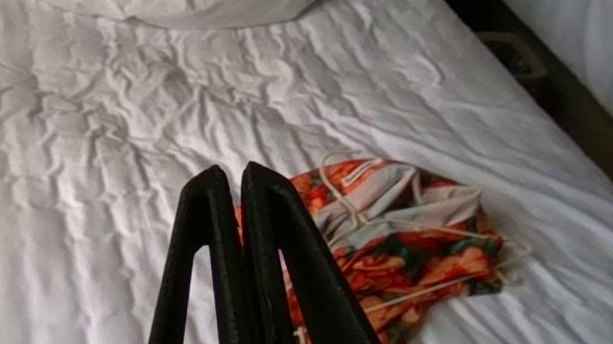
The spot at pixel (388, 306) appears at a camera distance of 31.7 inches.
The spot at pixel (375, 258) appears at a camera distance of 32.2 inches.
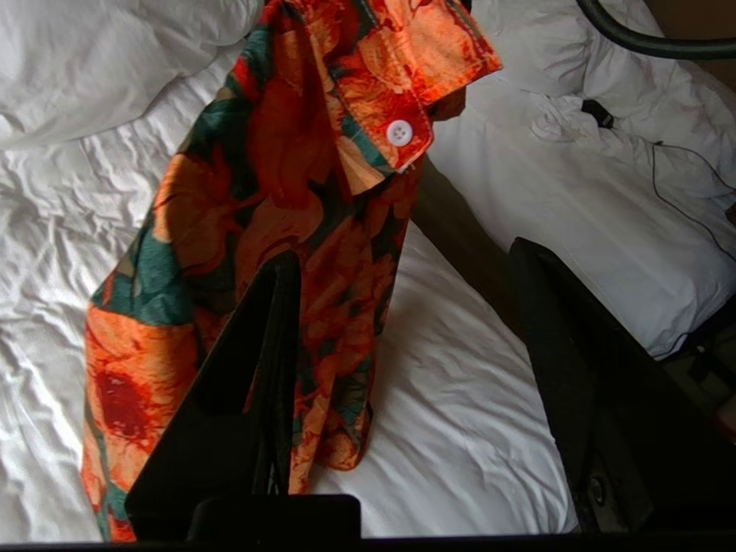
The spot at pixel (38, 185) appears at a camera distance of 32.0 inches.
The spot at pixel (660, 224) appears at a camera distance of 47.7 inches.
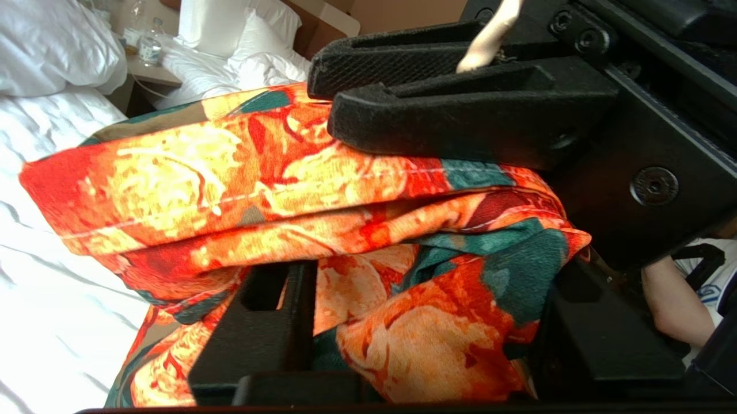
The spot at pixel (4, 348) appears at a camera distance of 15.0 inches.
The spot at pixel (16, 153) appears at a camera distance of 24.4 inches.
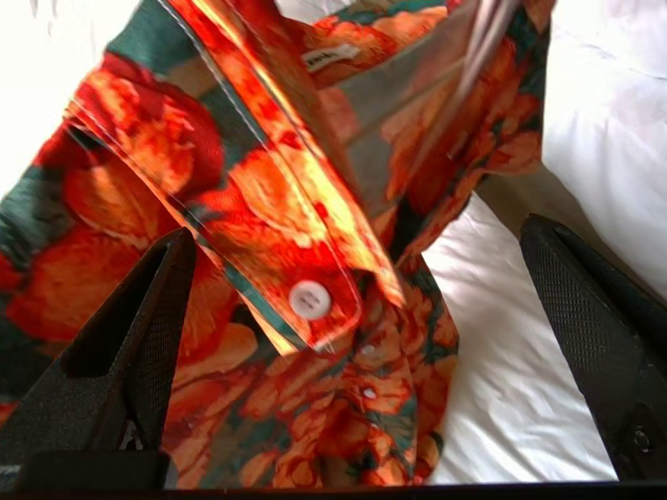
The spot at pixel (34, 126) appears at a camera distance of 32.7 inches.
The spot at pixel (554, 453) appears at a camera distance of 23.6 inches.
